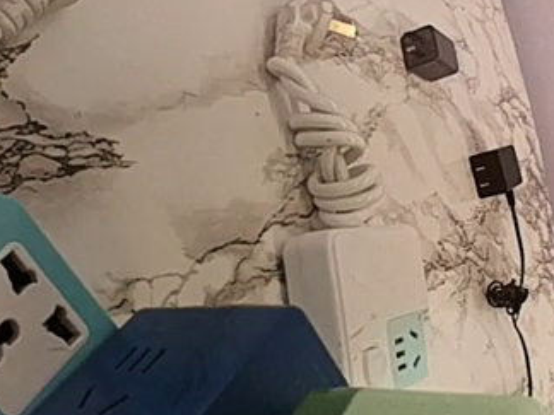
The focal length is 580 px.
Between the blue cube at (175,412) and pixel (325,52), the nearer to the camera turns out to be the blue cube at (175,412).
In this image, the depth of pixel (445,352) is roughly 0.36 metres.
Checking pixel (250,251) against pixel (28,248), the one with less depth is pixel (28,248).
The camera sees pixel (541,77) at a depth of 0.65 metres.
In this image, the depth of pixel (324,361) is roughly 0.12 metres.
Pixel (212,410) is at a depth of 0.10 metres.
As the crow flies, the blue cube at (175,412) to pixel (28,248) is 0.07 metres.
